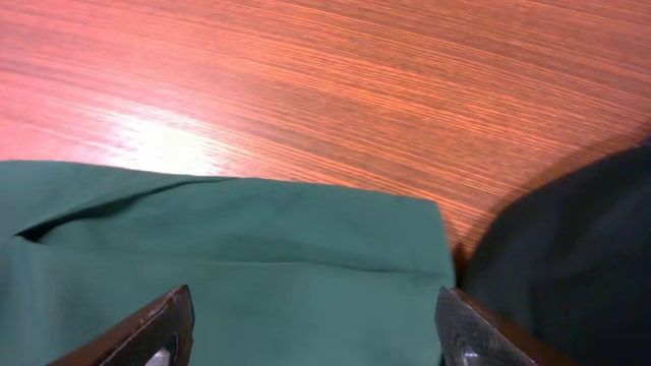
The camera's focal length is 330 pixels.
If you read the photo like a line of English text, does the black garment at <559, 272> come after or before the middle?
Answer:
after
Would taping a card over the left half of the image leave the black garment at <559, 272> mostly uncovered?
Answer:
yes
